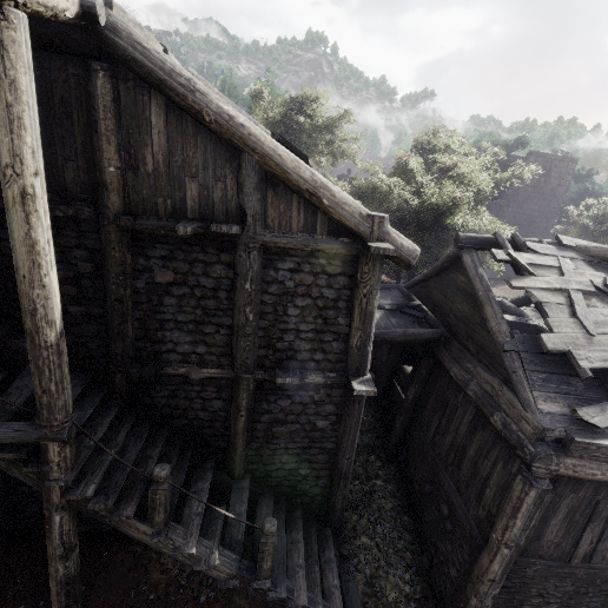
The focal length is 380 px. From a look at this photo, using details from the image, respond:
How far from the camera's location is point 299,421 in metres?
8.48

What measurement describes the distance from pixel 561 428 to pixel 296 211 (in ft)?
21.3

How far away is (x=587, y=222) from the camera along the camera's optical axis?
2494 cm

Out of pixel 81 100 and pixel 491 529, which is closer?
pixel 81 100

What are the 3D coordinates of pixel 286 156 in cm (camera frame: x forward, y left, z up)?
(669, 29, 260)

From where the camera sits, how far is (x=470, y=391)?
8826mm

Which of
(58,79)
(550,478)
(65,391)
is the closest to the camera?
(65,391)

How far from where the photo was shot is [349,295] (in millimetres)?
7699

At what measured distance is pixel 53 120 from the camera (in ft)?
20.7

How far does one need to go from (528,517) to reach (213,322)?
23.1 feet

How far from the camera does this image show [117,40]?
19.2ft

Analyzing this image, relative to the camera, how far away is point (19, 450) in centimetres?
567

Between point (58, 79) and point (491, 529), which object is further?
point (491, 529)

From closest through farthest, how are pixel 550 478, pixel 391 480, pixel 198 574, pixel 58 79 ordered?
pixel 58 79 < pixel 550 478 < pixel 198 574 < pixel 391 480

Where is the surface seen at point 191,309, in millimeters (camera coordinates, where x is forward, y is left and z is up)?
(7537, 2202, -106)

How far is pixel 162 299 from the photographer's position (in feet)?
24.4

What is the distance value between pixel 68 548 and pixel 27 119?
21.3 feet

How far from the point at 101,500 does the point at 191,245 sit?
14.7 feet

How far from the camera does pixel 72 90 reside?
6179 mm

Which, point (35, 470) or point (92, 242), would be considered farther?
point (92, 242)

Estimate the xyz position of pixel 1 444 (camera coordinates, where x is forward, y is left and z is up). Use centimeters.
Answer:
(571, 442, -207)

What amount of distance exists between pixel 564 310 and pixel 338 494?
6.83 metres

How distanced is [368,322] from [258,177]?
3500mm
